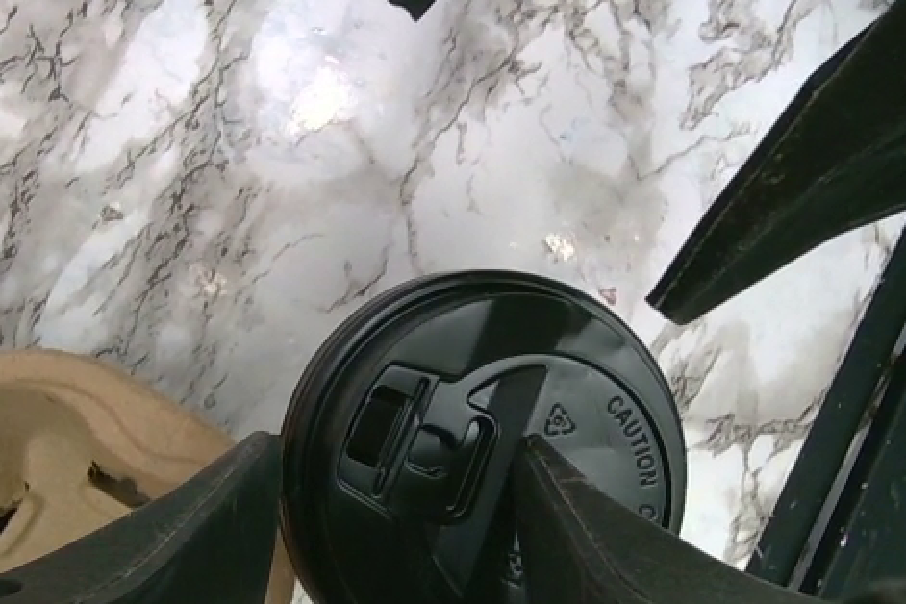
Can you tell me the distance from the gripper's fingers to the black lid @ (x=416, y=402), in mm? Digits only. 11
